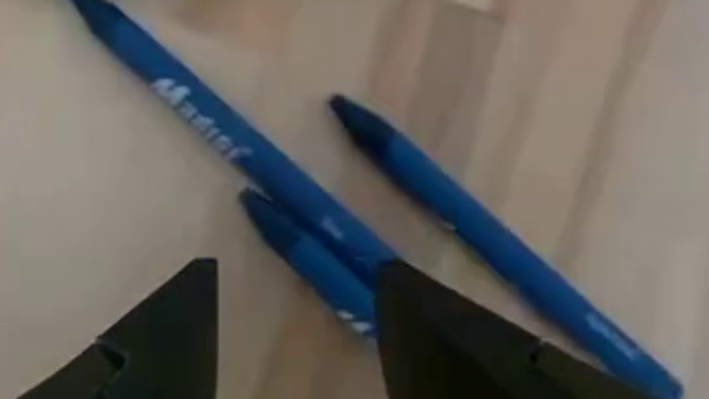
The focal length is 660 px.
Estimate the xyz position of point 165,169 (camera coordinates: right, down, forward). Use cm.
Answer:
(-3.8, -0.6, 12.8)

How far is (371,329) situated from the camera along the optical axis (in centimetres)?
13.0

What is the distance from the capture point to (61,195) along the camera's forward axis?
0.404 ft

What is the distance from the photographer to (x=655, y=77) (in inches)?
6.03

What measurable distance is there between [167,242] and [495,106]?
2.92 inches

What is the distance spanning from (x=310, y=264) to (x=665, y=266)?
7.4cm

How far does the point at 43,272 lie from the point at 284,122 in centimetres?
5.7

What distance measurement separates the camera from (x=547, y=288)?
138 mm

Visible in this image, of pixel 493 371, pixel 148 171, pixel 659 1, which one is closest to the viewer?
pixel 493 371

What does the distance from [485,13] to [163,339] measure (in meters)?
0.105

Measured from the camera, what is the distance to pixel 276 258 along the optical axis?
131 mm

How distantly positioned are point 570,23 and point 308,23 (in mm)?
57

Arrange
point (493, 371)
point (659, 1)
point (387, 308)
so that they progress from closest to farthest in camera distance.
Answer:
point (493, 371), point (387, 308), point (659, 1)

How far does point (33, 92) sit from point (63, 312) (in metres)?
0.045

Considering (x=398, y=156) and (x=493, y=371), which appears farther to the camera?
(x=398, y=156)

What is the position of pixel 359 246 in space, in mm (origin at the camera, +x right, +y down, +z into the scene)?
(0, 9, 130)

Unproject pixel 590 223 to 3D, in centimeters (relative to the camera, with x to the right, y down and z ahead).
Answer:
(4.8, 0.5, 14.6)

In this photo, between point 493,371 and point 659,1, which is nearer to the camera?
point 493,371

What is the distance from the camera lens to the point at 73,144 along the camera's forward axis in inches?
4.91

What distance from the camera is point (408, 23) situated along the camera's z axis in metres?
0.143

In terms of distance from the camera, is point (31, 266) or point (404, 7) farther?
point (404, 7)

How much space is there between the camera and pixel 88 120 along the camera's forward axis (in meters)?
0.126

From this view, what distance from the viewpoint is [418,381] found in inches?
3.58
